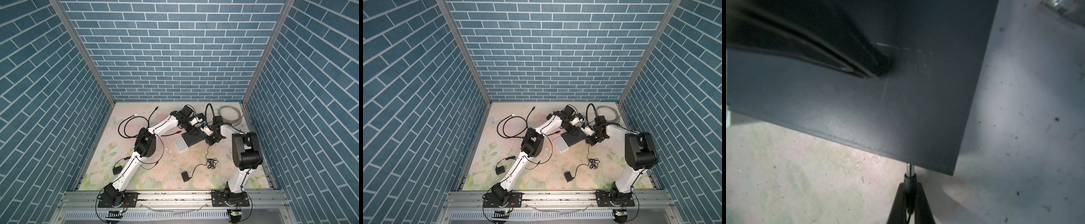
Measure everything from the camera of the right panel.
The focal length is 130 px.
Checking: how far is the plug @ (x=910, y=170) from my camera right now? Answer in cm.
Estimated at 8.3 cm.
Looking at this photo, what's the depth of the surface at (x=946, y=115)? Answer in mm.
71 mm, roughly.
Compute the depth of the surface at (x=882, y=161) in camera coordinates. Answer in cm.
10.3 cm or so.
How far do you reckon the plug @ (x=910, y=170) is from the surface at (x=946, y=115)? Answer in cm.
The distance is about 4.1 cm.
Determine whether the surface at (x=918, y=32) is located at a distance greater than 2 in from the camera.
Yes.
